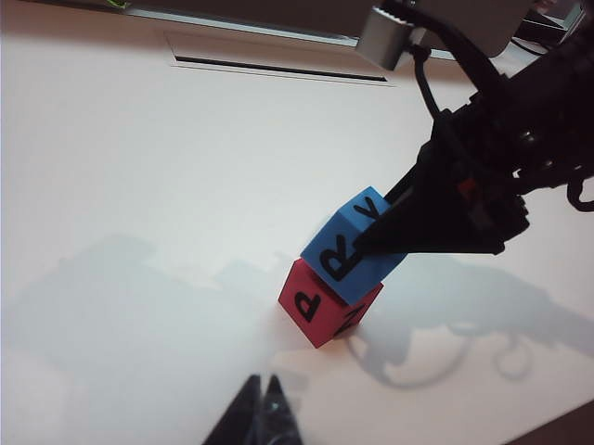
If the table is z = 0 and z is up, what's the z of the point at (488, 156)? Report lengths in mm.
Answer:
189 millimeters
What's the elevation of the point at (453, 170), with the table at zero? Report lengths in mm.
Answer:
184 millimeters
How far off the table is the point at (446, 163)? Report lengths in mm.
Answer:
184 millimeters
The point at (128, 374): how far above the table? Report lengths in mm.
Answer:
0 millimeters
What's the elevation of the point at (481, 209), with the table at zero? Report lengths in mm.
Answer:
178 millimeters
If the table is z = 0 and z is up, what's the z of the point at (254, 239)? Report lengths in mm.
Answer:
0 millimeters
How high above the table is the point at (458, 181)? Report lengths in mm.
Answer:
182 millimeters
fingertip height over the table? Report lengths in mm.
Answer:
189 millimeters
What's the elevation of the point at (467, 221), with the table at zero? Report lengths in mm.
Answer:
167 millimeters
